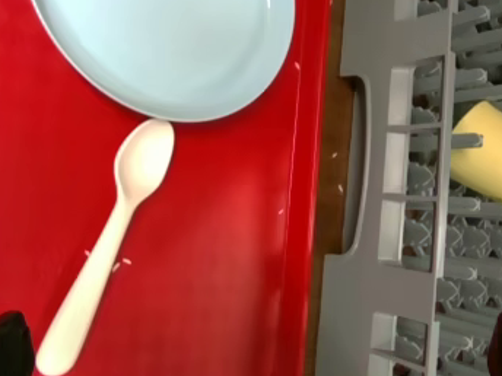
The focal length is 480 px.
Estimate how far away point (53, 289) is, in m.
0.267
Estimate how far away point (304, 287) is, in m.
0.362
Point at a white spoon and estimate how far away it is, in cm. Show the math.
Location: (145, 152)
Edges: (41, 372), (161, 121)
Size in the image = √((161 - 41)² + (372 - 121)²) = 278 px
True size ≈ 15.8 cm
Depth = focal length × true size / size in the image = 480 × 15.8 / 278 = 27.3 cm
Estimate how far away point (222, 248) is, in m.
0.334
